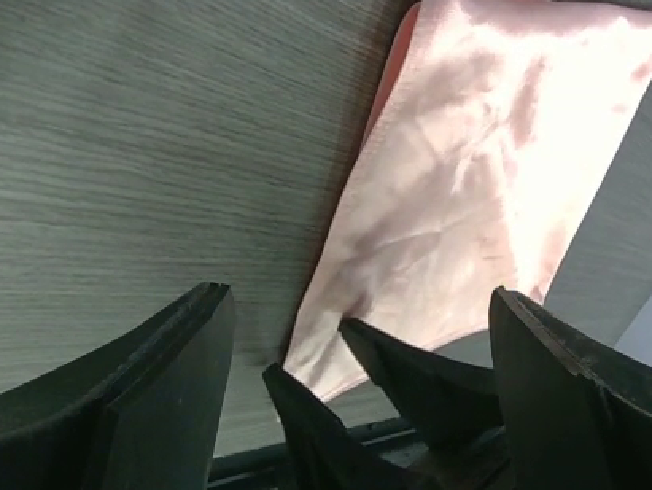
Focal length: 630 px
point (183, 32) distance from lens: 0.187 metres.
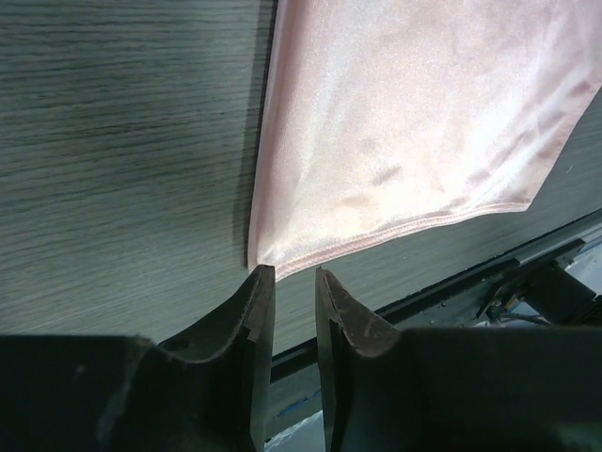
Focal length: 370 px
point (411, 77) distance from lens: 0.161 metres.
